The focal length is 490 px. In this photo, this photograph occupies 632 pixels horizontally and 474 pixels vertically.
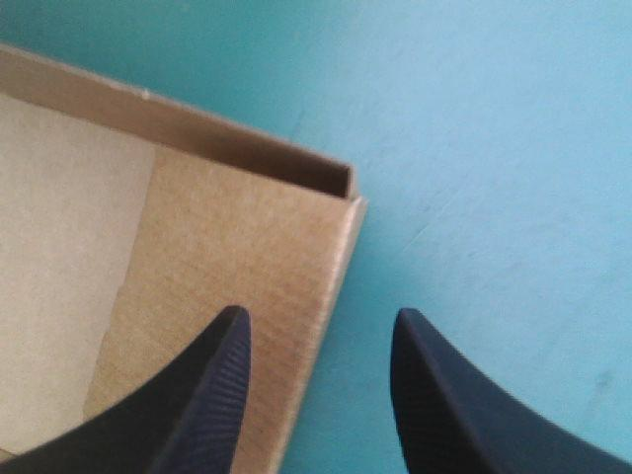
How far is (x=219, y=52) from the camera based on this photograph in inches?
10.38

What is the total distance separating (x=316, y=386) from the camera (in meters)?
0.255

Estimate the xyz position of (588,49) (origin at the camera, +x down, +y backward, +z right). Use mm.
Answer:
(-82, -245, 136)

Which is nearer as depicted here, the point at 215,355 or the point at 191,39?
the point at 215,355

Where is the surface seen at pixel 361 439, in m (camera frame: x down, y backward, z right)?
(0.116, -0.253, 0.024)

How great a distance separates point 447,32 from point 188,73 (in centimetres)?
13.8

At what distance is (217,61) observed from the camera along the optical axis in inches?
10.38

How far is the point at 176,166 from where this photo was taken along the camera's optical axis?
0.826ft

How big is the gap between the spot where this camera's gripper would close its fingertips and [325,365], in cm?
14.1

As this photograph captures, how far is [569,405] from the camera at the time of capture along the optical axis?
0.243m

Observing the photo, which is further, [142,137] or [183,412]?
[142,137]

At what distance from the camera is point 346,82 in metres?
0.256

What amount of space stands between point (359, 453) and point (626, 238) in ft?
0.562

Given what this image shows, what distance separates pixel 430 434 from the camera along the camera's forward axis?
0.088 m

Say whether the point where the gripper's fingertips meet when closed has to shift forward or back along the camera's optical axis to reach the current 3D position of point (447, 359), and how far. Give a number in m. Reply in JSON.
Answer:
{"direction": "back", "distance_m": 0.029}

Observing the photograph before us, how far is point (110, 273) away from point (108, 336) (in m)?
0.033

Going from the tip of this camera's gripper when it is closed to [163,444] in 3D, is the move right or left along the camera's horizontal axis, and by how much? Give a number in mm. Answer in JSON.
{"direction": "left", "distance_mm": 21}

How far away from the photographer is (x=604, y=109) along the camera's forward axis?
24.4 cm

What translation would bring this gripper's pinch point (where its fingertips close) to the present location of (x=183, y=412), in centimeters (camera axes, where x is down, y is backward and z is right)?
(-0.2, 4.9, -2.1)

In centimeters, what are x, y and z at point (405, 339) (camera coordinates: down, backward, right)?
(2.7, -10.4, 1.9)

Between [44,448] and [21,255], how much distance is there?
0.784ft

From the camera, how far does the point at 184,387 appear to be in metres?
0.081

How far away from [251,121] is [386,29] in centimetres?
8.5

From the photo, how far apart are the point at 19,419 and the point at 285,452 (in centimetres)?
14.6

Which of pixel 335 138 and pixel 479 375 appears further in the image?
pixel 335 138
